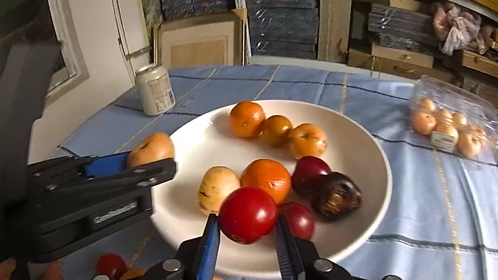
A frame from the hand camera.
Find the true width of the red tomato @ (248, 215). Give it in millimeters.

31 millimeters

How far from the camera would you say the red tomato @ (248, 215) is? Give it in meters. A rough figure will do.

0.11 meters

